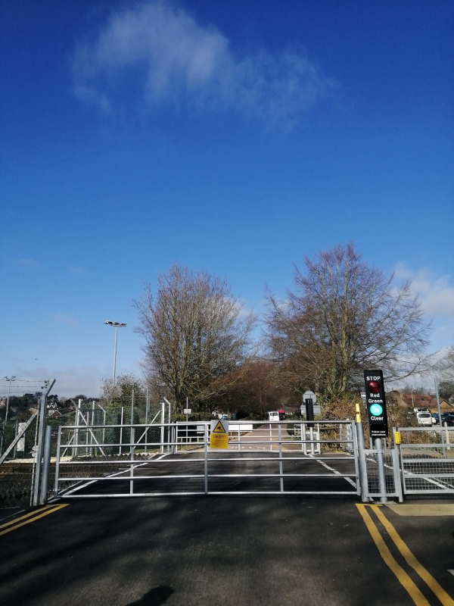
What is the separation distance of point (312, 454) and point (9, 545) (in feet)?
45.2

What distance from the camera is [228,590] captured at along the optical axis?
4.97 m

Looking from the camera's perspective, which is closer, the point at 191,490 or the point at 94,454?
the point at 191,490

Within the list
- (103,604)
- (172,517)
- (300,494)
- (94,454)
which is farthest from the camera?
(94,454)

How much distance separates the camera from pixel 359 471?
9242mm

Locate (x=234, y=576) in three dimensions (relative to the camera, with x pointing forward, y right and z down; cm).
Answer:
(533, 9, 305)

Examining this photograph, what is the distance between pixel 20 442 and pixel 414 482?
1601cm

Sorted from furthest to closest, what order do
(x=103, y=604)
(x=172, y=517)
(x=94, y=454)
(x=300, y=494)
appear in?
1. (x=94, y=454)
2. (x=300, y=494)
3. (x=172, y=517)
4. (x=103, y=604)

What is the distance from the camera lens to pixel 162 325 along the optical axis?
37.2 meters

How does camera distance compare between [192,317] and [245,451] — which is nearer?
[245,451]

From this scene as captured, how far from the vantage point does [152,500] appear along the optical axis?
9.68 meters

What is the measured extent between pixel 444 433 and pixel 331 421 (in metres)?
11.9

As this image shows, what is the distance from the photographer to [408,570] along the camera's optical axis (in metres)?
5.32

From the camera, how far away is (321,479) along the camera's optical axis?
12219mm

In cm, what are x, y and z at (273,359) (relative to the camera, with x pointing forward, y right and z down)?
(3406, 332, 402)

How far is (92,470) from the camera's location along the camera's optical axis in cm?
1623

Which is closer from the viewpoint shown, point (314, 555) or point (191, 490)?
point (314, 555)

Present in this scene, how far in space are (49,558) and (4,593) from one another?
1151 millimetres

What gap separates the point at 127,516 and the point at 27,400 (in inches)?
566

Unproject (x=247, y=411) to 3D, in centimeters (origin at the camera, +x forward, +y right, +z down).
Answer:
(7194, 313, 1635)

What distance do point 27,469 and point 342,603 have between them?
50.9 feet

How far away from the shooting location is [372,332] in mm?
31391

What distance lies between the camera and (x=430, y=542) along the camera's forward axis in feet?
20.7
